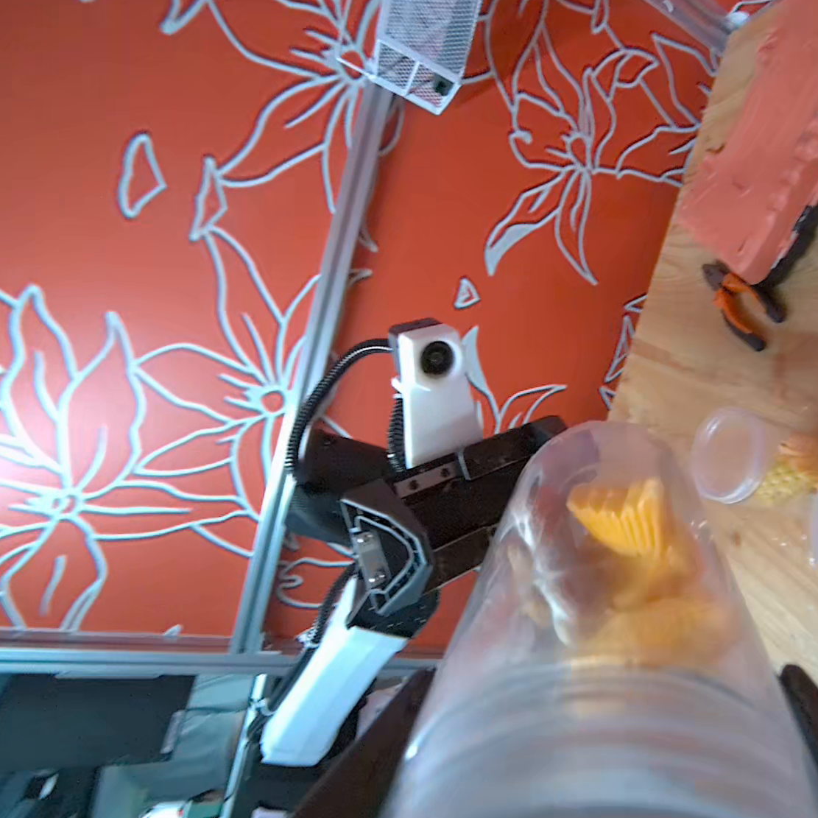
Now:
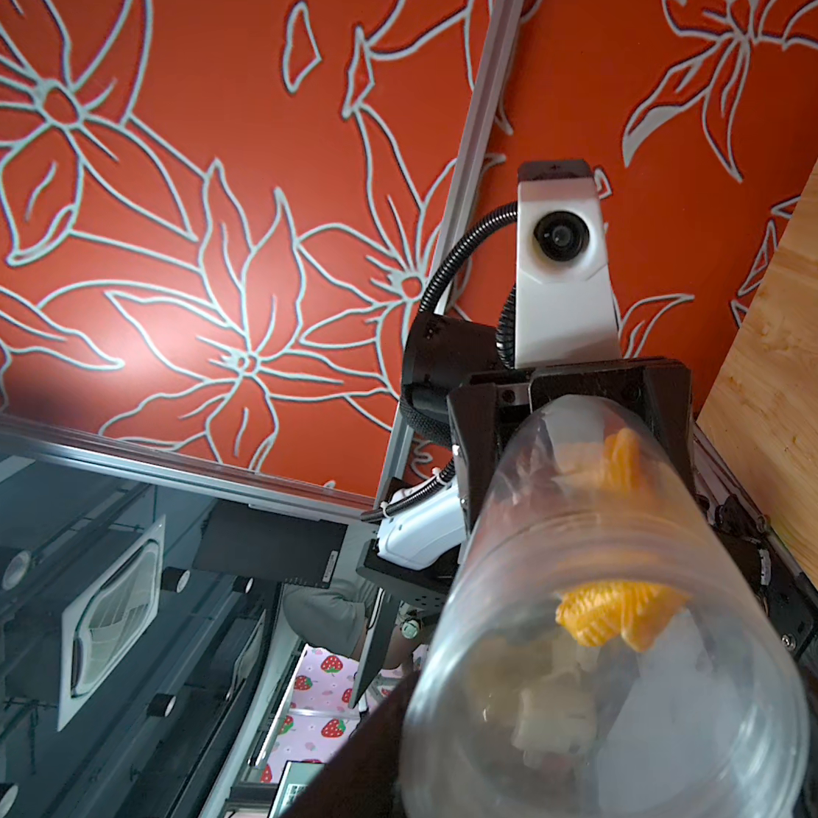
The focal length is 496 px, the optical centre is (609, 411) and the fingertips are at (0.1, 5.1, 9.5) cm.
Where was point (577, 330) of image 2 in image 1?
[455, 433]
